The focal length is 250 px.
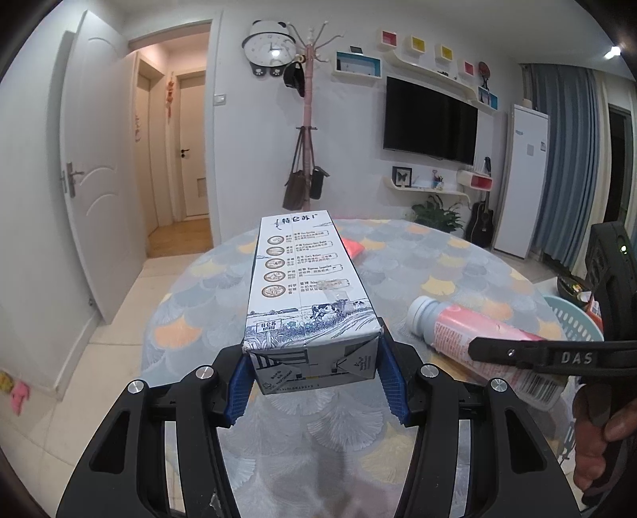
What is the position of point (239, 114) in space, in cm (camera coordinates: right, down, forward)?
(-58.8, -109.6, 150.1)

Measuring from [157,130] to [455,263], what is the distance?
3.61m

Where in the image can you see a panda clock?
(270,48)

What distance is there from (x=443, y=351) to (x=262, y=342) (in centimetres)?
17.8

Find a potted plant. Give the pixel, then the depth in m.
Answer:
(436, 213), 2.017 m

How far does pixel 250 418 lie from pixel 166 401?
12.1 cm

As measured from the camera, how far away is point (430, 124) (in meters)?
1.75

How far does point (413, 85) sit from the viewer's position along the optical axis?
1.55 m

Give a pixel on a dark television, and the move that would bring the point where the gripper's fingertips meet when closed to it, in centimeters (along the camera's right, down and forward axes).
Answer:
(430, 119), offset (98.8, -130.4, 159.8)

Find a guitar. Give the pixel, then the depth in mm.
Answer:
(481, 223), 2327 mm

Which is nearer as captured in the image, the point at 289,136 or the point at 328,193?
the point at 289,136

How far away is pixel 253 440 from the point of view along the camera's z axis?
5.48 inches

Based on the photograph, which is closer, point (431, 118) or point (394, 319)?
point (394, 319)

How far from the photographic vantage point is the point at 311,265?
0.13 meters

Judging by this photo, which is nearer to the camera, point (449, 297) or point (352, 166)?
point (449, 297)

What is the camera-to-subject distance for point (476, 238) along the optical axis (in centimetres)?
239.2

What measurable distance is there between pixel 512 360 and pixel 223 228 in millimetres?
2006

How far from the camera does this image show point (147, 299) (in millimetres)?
1513

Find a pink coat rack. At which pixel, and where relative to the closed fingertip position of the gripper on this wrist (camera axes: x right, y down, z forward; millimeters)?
[307,131], offset (-72, -903, 1320)

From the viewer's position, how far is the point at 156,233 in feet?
8.88

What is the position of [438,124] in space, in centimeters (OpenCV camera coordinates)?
(108.7, -126.0, 176.1)

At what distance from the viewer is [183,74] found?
219.4 centimetres
